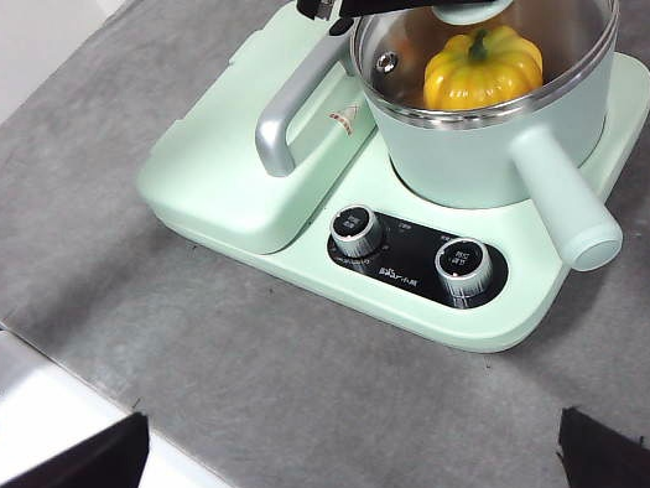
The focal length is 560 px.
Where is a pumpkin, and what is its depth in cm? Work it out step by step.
Pixel: (483, 68)
Endpoints: (424, 76), (542, 59)
Size in the image = √((542 - 424)² + (76 - 59)²) = 119 px
Real size ≈ 7.9 cm
Depth = focal length × real size / size in the image = 560 × 7.9 / 119 = 37.2 cm
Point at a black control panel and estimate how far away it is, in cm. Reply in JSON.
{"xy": [412, 259], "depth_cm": 37.4}
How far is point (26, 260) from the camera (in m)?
0.61
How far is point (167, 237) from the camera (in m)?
0.56
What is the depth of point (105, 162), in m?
0.66
